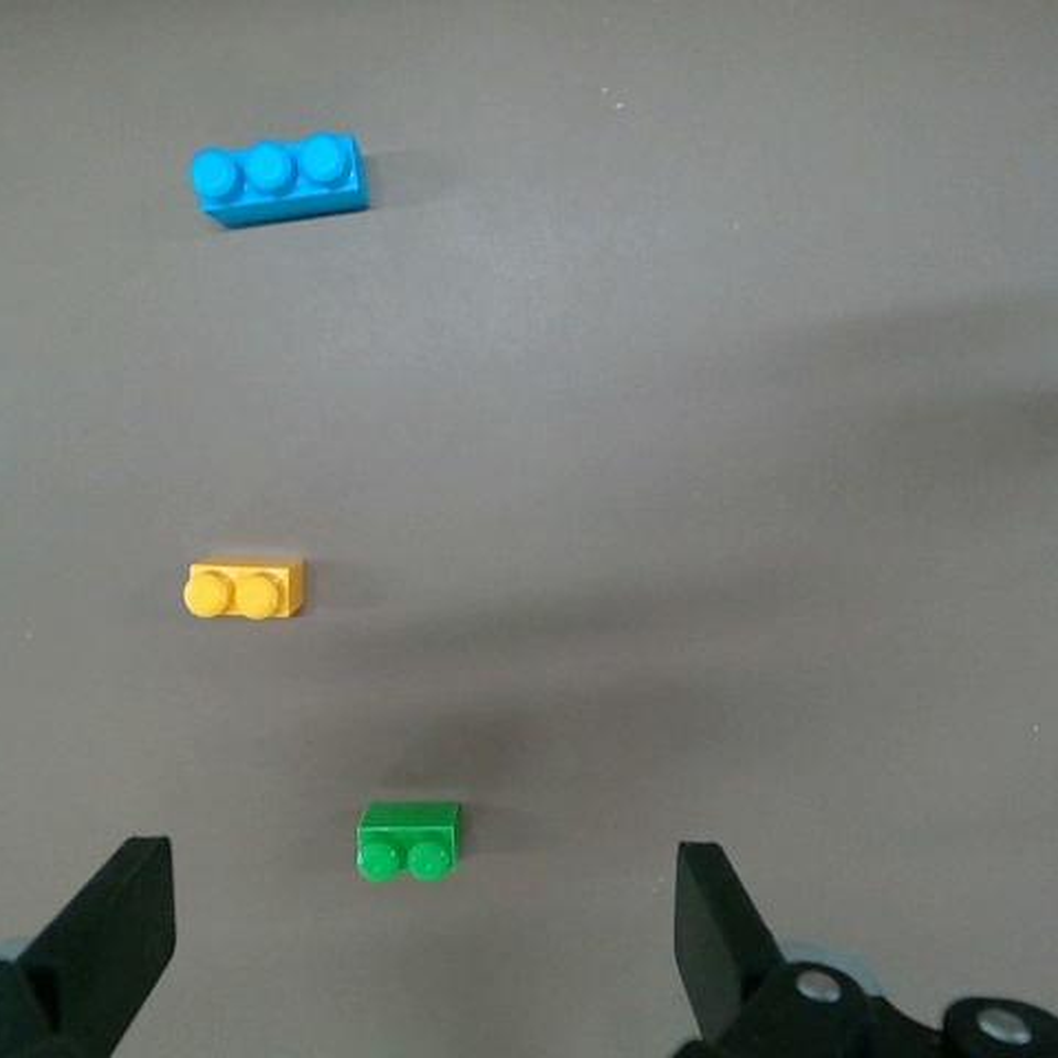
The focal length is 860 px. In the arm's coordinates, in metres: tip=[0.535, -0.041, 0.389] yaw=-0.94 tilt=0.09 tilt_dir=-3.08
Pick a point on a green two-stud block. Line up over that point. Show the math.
Green two-stud block: at (411, 836)
Spot straight below the gripper: (496, 536)
Error right in the picture ≈ -0.055 m
Error up in the picture ≈ -0.186 m
Picture right, in the arm's axes = (cos(yaw), sin(yaw)) = (cos(-0.94), sin(-0.94)) = (0.590, -0.808)
Picture up, in the arm's axes = (-sin(yaw), cos(yaw)) = (0.808, 0.590)
Move = error right · picture right + error up · picture up = -0.055 · (0.590, -0.808) + (-0.186) · (0.808, 0.590) = (-0.183, -0.065) m
Target = tip + move = (0.535, -0.041) + (-0.183, -0.065) = (0.352, -0.106) m
Length of the move = √((-0.183)² + (-0.065)²) = 0.194 m
Lined up to begin with (within 0.02 m)? 0.194 ≥ 0.02, so no
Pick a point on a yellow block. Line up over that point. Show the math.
Yellow block: at (258, 589)
Spot straight below the gripper: (496, 536)
Error right in the picture ≈ -0.142 m
Error up in the picture ≈ -0.024 m
Picture right, in the arm's axes = (cos(yaw), sin(yaw)) = (cos(-0.94), sin(-0.94)) = (0.590, -0.808)
Picture up, in the arm's axes = (-sin(yaw), cos(yaw)) = (0.808, 0.590)
Move = error right · picture right + error up · picture up = -0.142 · (0.590, -0.808) + (-0.024) · (0.808, 0.590) = (-0.103, 0.101) m
Target = tip + move = (0.535, -0.041) + (-0.103, 0.101) = (0.432, 0.060) m
Length of the move = √((-0.103)² + 0.101²) = 0.144 m
Lined up to begin with (within 0.02 m)? 0.144 ≥ 0.02, so no
